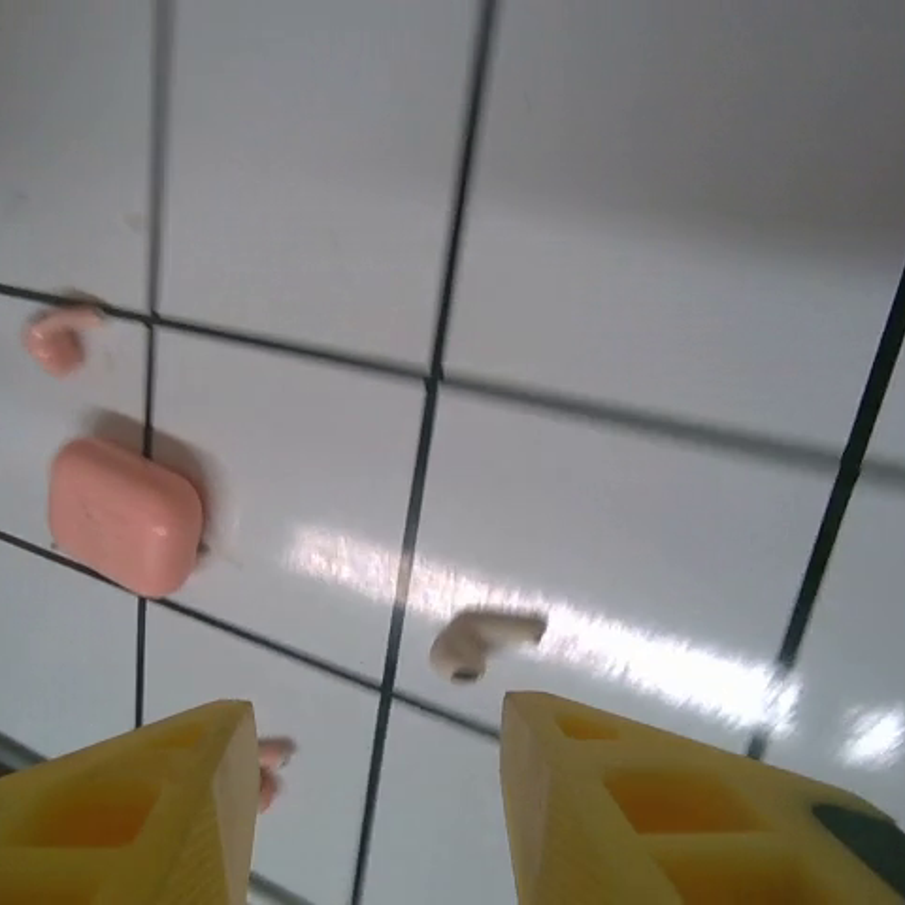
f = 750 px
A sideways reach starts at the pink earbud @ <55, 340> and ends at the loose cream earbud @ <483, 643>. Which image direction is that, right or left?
Right.
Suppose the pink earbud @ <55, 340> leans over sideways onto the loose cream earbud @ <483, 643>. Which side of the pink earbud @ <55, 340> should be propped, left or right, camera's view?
Right.
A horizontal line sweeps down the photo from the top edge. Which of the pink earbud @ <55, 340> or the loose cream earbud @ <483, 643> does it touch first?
The pink earbud.
